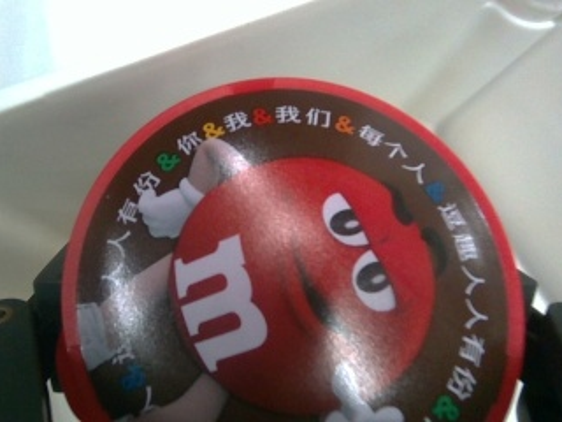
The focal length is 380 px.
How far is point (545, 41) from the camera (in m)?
0.114
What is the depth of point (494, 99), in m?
0.134
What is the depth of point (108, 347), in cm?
4.5
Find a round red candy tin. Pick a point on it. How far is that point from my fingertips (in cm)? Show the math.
Where the fingertips would meet: at (257, 232), depth ≈ 11.2 cm
Round red candy tin: at (292, 285), depth ≈ 4.6 cm
Ahead = object depth - fingertip depth = 4.6 - 11.2 = -6.6 cm
Right of the fingertips ≈ -0.1 cm
Down from the fingertips ≈ 0.2 cm
Total distance = √(ahead² + right² + down²) = √((-6.6)² + (-0.1)² + 0.2²) = 6.6 cm
